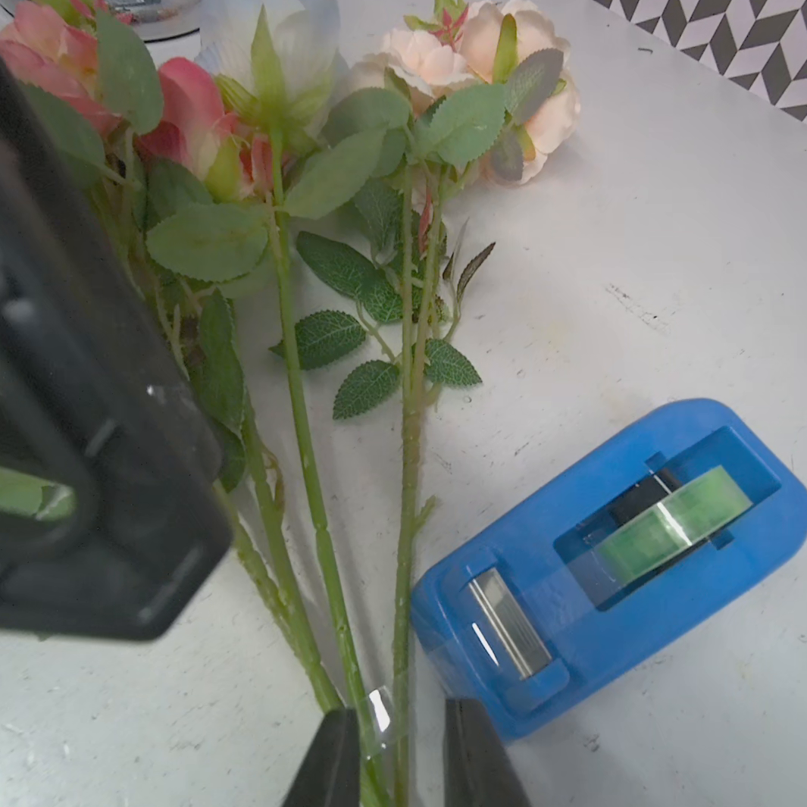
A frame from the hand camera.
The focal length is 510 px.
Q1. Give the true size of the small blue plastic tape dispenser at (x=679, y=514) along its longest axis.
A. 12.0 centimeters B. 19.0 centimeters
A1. A. 12.0 centimeters

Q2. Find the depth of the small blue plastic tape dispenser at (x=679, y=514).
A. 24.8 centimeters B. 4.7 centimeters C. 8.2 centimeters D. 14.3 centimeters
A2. D. 14.3 centimeters

